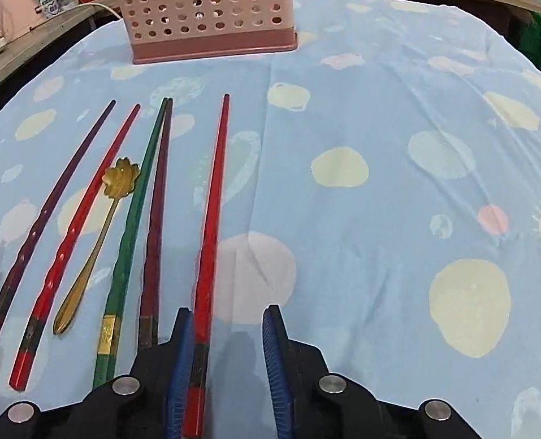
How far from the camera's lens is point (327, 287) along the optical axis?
0.152 m

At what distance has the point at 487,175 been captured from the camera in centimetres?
18.7

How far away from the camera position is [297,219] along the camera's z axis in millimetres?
178

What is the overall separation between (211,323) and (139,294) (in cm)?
4.0

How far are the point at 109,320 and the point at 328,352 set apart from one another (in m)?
0.097

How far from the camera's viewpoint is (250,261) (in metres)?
0.164

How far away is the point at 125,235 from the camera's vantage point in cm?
17.8

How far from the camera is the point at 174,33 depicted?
0.320 m

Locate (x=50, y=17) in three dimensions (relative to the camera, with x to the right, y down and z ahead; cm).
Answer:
(-55.7, -54.5, 67.1)

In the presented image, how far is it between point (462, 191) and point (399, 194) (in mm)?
41

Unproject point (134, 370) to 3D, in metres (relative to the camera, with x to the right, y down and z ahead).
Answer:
(-0.034, 0.039, 0.079)

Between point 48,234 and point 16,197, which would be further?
point 16,197

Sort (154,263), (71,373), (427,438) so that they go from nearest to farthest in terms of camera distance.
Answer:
(427,438), (71,373), (154,263)

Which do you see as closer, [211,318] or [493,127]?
[211,318]

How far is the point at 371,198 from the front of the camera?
0.184 m

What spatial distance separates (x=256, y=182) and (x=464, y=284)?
12.4 cm

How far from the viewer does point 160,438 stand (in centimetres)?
6.0

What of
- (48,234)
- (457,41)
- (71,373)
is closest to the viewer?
(71,373)

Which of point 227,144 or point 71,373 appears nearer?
point 71,373

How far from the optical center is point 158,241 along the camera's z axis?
0.175 m

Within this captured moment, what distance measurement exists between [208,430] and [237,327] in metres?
0.046

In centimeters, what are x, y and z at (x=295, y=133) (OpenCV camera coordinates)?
(1.7, -5.7, 22.7)

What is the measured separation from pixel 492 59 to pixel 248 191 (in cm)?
33.3
